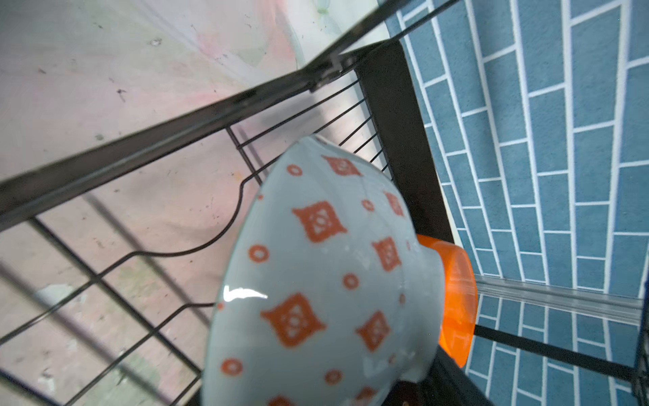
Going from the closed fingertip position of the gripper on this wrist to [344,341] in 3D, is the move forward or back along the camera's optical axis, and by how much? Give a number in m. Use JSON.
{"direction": "back", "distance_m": 0.040}

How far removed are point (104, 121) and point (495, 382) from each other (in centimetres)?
67.4

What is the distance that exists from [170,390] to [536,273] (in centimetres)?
65.0

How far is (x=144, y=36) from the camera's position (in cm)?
13.4

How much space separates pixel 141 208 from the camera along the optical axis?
5.12 inches

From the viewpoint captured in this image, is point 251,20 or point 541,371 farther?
point 541,371

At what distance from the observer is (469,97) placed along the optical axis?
347 millimetres

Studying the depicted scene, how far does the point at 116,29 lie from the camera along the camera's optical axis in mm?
125

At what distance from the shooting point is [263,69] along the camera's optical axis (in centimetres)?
18.6

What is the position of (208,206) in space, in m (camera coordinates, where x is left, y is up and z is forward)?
(0.082, 0.003, 0.154)

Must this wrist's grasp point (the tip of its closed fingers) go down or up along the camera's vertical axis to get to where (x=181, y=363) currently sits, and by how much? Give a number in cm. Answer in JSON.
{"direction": "down", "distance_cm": 3.6}

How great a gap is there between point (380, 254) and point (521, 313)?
0.653 m

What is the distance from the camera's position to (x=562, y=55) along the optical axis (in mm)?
269

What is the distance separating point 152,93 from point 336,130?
153mm

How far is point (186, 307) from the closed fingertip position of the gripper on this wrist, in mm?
100

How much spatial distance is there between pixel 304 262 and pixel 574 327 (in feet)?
2.188

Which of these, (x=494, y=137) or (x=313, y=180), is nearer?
(x=313, y=180)

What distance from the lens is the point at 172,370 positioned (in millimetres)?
137

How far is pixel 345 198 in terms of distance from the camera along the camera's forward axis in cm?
6.2

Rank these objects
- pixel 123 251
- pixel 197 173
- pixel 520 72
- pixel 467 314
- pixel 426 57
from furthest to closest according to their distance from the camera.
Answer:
pixel 426 57 → pixel 520 72 → pixel 467 314 → pixel 197 173 → pixel 123 251

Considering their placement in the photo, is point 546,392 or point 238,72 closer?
point 238,72

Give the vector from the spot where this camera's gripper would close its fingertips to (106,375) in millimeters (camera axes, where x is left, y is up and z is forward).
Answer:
(114, -27, 23)

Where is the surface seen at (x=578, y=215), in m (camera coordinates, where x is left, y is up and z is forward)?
(-0.405, -0.004, 0.373)

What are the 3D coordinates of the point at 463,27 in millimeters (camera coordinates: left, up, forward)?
(-175, 226, 300)

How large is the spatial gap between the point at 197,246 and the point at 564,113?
17.58 inches

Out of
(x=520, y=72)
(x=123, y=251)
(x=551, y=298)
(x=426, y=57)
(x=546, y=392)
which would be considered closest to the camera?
(x=123, y=251)

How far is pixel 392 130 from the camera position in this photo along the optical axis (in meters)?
0.241
